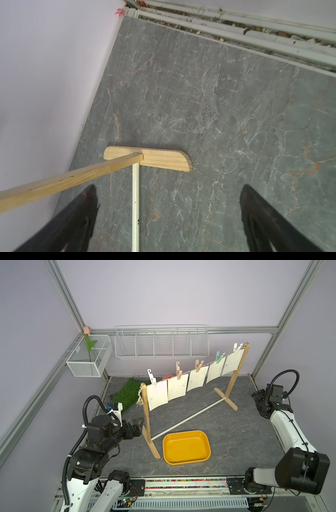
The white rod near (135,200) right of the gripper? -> no
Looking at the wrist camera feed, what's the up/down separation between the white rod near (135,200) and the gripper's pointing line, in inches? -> 8.0 in down
